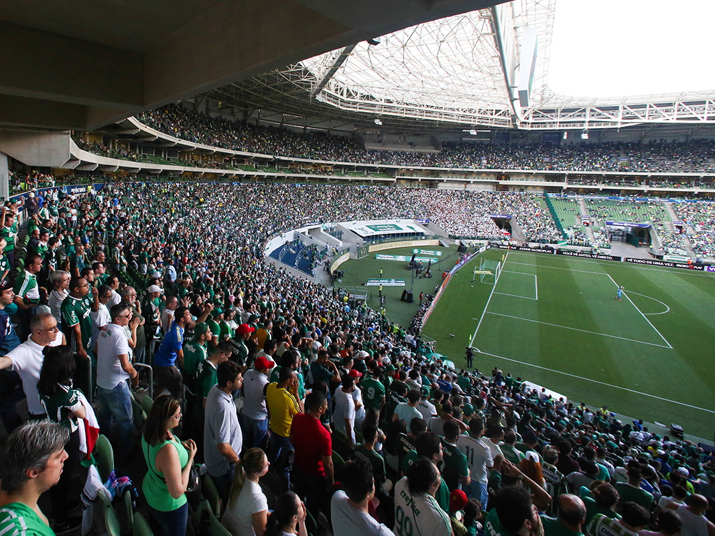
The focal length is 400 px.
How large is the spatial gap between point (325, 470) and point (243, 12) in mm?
4077

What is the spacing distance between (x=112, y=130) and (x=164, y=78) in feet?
76.6

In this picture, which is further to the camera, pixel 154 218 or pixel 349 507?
pixel 154 218

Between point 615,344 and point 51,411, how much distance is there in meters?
22.5

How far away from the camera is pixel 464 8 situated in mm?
2664

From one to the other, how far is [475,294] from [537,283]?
22.1 ft

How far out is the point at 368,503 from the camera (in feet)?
10.7

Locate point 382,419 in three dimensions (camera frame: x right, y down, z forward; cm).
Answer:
(37, 225, 597)

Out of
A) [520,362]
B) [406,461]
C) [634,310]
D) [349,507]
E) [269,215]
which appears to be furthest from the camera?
[269,215]

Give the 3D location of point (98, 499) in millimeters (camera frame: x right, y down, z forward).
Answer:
(-1888, 1688, 2847)

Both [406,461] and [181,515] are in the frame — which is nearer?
[181,515]

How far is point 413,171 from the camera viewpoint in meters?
64.2

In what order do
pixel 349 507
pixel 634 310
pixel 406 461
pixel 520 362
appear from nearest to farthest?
pixel 349 507
pixel 406 461
pixel 520 362
pixel 634 310

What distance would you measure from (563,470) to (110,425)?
5.72 m

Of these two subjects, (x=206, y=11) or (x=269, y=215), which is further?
(x=269, y=215)

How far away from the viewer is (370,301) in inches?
960

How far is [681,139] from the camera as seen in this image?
58.0 m

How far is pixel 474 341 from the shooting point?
19.1 meters

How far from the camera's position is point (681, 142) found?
57497 millimetres

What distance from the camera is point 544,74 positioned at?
40.7 m

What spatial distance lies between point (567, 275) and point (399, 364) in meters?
28.5

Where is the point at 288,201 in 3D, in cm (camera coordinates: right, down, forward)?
(-706, -676, 4051)

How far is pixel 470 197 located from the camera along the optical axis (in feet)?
195
